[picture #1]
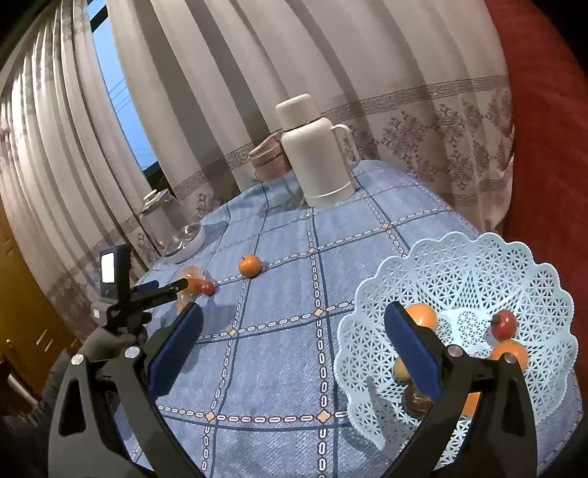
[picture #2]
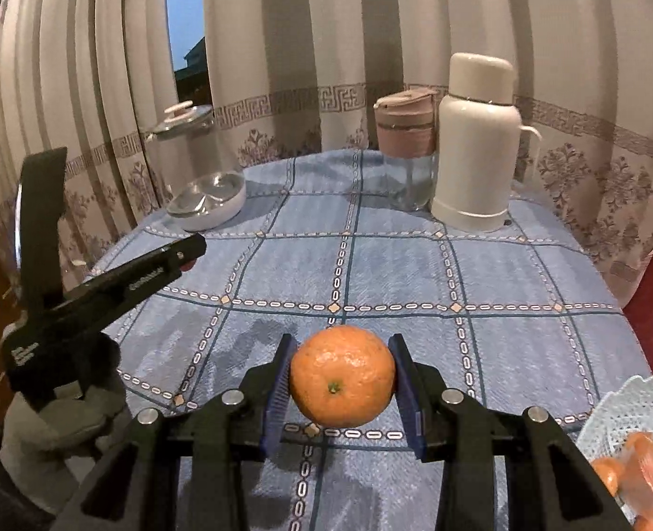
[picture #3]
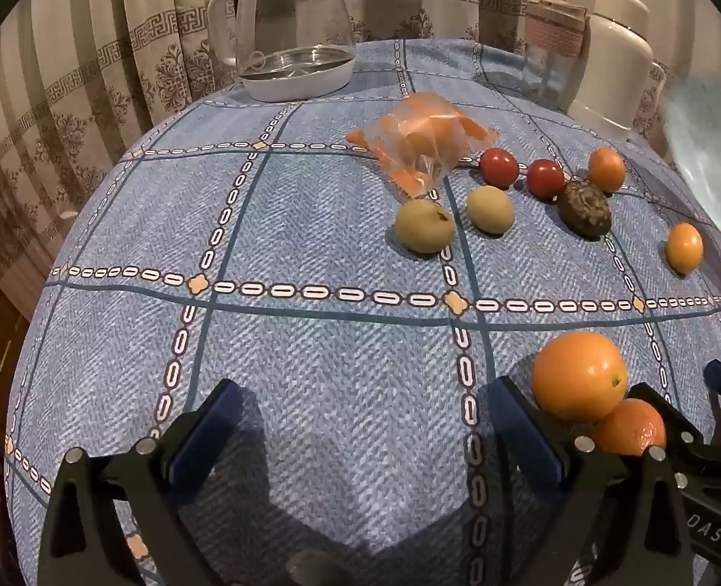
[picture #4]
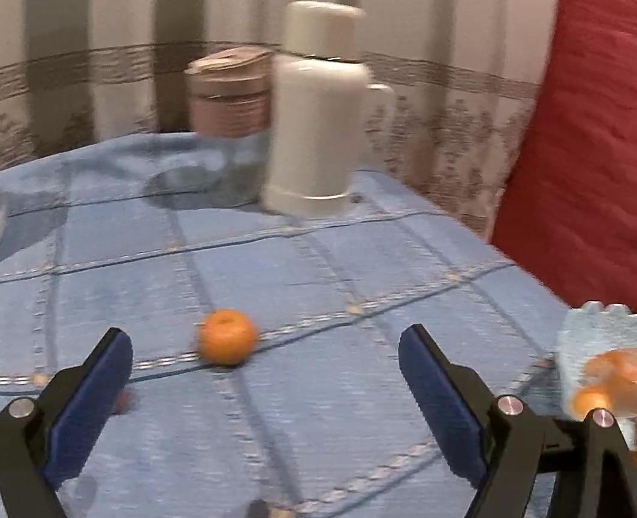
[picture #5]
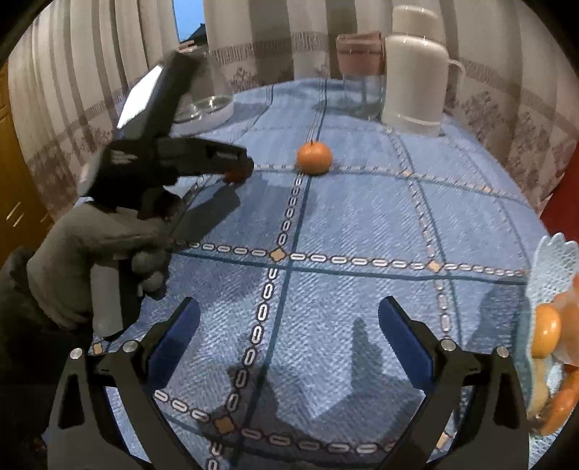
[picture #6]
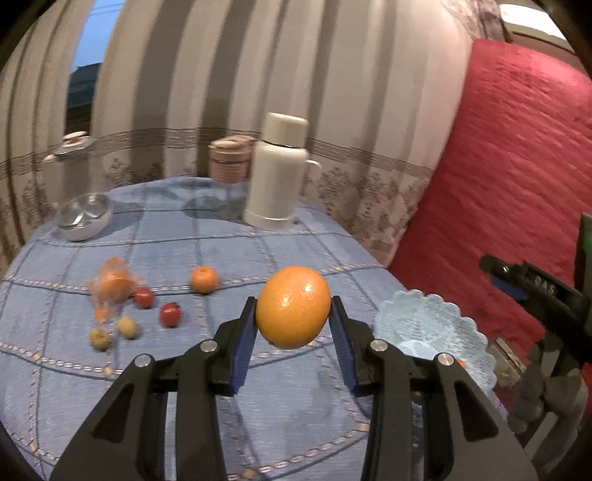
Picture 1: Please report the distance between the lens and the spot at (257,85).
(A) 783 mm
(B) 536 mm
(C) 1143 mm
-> B
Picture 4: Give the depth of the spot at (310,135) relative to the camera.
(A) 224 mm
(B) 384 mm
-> B
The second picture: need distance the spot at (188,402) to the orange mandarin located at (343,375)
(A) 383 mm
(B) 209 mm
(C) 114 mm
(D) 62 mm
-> B
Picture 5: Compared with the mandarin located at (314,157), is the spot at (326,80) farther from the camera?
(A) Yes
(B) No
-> A
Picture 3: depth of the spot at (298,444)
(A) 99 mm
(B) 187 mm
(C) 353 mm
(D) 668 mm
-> A
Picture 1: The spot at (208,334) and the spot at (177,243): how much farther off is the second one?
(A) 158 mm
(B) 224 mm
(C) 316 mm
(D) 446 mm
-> C
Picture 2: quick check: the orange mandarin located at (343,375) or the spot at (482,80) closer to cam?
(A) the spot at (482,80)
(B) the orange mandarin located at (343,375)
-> B
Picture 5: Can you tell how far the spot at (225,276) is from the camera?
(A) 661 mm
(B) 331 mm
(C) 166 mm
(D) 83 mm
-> C
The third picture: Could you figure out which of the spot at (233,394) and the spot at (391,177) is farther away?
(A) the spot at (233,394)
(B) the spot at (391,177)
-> B
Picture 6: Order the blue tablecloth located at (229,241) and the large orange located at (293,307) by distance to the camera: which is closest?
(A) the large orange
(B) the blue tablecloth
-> A
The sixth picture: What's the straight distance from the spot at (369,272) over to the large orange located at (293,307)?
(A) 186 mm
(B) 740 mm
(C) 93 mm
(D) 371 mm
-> D
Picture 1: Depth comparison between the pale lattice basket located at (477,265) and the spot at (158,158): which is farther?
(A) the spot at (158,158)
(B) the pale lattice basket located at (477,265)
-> A
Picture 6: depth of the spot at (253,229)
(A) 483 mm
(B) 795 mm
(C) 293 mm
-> A
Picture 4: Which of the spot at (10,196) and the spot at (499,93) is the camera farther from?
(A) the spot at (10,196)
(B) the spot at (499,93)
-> B
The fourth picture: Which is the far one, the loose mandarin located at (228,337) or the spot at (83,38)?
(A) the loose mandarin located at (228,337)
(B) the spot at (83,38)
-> B
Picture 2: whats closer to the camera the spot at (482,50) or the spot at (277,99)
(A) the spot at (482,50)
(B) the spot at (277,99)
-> A
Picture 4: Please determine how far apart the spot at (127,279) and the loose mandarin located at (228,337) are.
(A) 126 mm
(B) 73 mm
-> A
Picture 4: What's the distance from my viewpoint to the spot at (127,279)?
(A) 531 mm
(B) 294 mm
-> B
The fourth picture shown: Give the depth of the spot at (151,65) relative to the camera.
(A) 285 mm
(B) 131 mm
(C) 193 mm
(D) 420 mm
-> D
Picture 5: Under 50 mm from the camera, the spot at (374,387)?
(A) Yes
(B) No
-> B
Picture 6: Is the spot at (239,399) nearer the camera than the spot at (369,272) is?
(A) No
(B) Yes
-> B
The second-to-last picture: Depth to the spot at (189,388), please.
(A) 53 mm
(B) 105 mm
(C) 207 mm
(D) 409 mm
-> B
